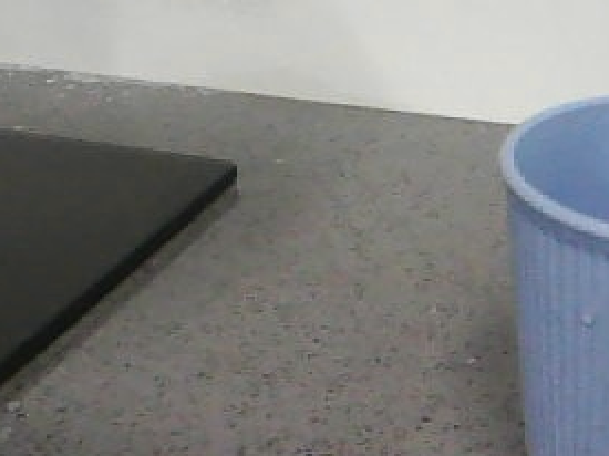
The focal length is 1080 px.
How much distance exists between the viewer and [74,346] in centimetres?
36.7

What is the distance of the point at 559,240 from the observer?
0.196 m

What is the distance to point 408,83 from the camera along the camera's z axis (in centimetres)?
54.6

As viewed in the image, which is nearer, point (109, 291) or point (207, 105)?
point (109, 291)

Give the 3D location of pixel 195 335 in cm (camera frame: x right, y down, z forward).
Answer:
(-3.6, 3.6, 37.0)

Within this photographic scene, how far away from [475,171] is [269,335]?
0.150 metres

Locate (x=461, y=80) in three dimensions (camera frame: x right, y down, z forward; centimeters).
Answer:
(7.7, -7.2, 53.4)

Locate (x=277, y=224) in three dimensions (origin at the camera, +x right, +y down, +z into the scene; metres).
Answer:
(-0.010, -0.001, 0.443)

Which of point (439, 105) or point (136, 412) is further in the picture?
point (439, 105)

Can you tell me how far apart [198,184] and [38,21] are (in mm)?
208

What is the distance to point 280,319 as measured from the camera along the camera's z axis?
376mm

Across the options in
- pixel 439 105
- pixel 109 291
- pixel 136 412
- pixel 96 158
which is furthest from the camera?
pixel 439 105

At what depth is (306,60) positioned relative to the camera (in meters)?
0.563

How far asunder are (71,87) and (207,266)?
0.211 m

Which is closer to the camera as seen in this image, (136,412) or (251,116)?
(136,412)

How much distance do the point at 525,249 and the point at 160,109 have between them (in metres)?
0.372

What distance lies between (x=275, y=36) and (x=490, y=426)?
30.3cm

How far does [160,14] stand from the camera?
586 mm

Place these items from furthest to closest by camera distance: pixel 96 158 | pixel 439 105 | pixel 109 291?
1. pixel 439 105
2. pixel 96 158
3. pixel 109 291

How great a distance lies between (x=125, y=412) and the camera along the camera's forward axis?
33.1 centimetres

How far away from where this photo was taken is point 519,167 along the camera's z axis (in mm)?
222

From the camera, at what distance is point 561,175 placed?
0.235 m

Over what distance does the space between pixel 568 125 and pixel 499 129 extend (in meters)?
0.280
